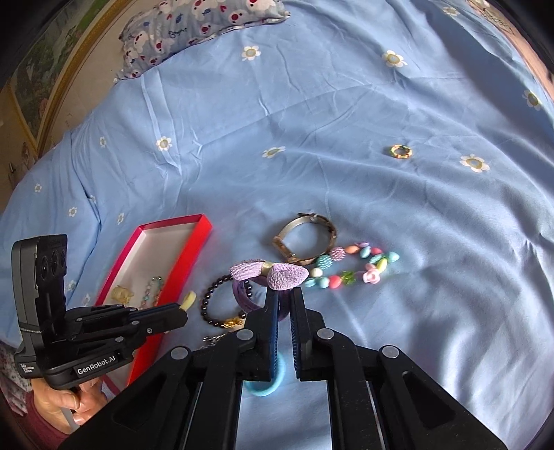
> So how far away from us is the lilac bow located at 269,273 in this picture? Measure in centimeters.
13.0 centimeters.
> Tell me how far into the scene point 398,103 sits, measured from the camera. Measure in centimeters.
29.0 centimeters.
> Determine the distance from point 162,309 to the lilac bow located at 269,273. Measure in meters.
0.112 meters.
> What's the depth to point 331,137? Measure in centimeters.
32.4 centimeters.
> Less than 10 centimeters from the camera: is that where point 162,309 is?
No.
